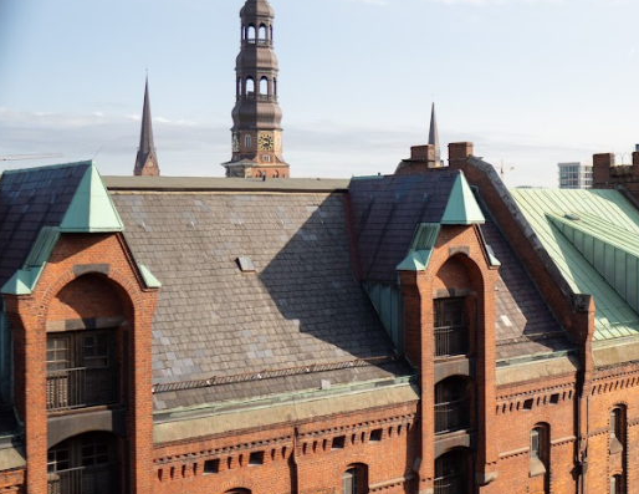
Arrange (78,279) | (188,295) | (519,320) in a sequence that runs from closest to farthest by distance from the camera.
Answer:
(78,279) → (188,295) → (519,320)

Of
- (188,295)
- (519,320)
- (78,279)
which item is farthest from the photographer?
(519,320)

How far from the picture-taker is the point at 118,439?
66.9ft

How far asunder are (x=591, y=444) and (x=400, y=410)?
823 centimetres

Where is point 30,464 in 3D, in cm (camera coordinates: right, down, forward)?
(-601, 451, 1885)

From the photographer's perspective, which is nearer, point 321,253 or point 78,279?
point 78,279

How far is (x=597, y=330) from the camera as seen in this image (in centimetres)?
2949

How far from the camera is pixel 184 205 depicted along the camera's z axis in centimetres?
2562

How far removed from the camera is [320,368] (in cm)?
2356

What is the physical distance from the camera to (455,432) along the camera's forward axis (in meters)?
25.4

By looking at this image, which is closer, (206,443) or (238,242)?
(206,443)

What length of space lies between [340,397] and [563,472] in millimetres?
9362

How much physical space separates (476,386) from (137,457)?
10.4 metres

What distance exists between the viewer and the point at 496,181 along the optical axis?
3149cm

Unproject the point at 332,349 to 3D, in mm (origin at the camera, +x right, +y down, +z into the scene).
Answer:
(390, 2821, 24408)

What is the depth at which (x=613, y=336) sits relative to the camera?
29646 millimetres

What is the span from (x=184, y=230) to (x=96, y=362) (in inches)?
226

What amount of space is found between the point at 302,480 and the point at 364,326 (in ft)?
16.7

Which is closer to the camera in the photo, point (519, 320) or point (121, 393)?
point (121, 393)

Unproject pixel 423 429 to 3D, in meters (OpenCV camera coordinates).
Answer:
(2.92, 5.07, 24.41)

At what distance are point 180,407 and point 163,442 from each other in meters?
0.93

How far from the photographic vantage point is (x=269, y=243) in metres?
26.2

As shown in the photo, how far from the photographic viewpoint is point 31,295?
61.6 feet
